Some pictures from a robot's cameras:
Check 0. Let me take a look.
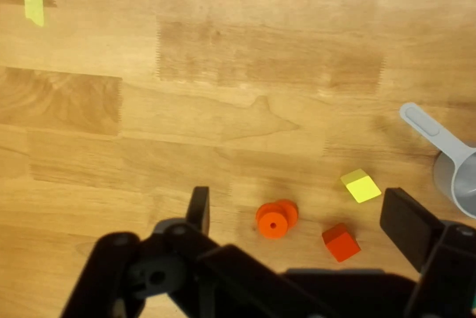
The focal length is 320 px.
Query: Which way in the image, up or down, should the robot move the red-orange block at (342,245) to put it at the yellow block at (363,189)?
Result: up
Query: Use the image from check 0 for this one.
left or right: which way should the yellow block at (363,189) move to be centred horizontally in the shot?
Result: left
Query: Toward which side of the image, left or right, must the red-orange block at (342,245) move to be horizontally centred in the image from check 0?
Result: left
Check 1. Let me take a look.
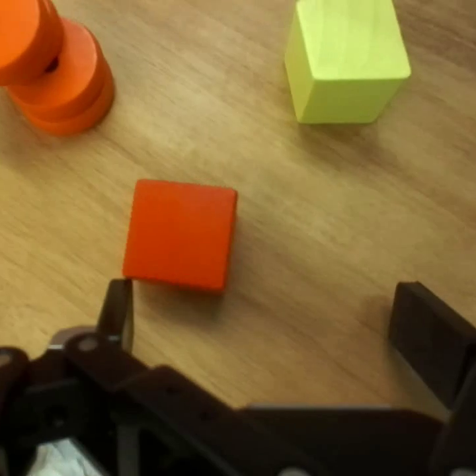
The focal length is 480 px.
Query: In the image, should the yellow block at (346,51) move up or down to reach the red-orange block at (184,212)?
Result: down
